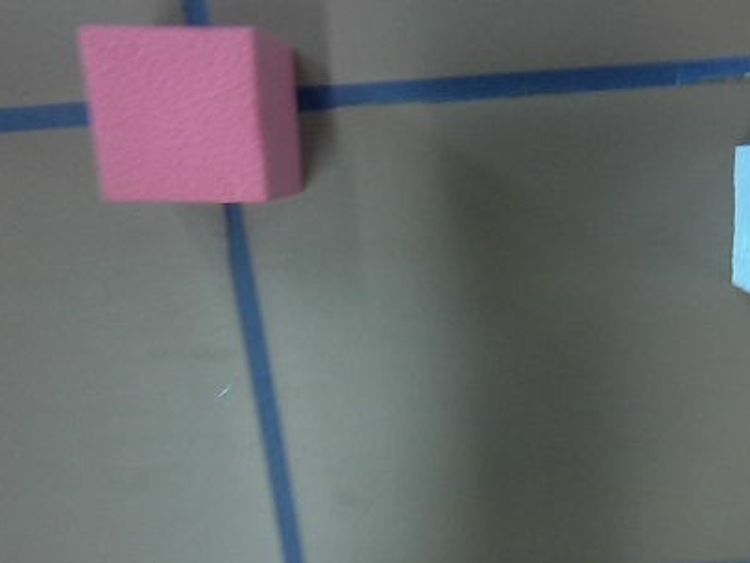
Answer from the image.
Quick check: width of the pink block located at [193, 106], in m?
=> Approx. 0.076m
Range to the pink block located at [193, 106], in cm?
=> Approx. 29.8cm
